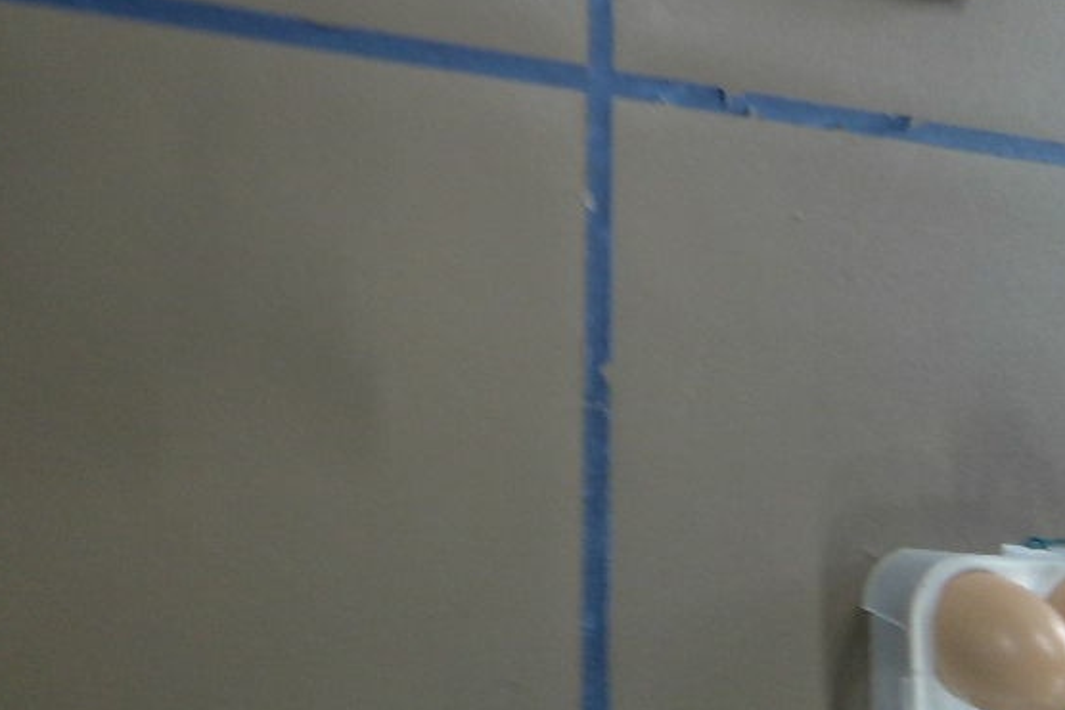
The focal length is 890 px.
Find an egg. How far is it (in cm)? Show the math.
Location: (1010, 655)
Endpoints: (979, 707), (1035, 594)
Apparent size = √((1035 − 979)² + (707 − 594)²) = 126 px
Actual size ≈ 4.1 cm
Depth = focal length × actual size ÷ apparent size = 890 × 4.1 ÷ 126 = 29.0 cm
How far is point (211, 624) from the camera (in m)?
0.26
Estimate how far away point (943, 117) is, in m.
0.36
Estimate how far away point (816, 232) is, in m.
0.34
